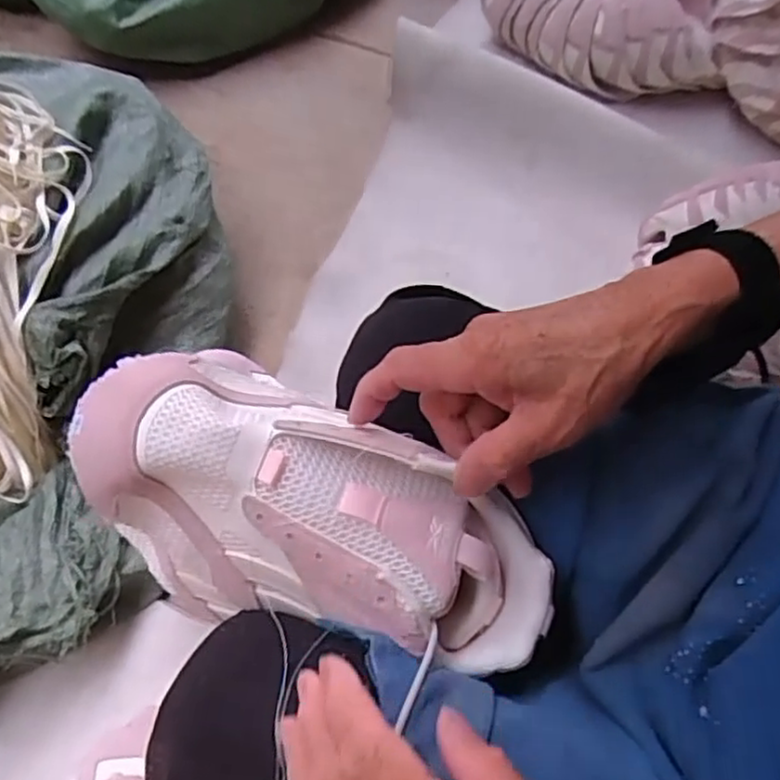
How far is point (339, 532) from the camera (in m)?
0.303
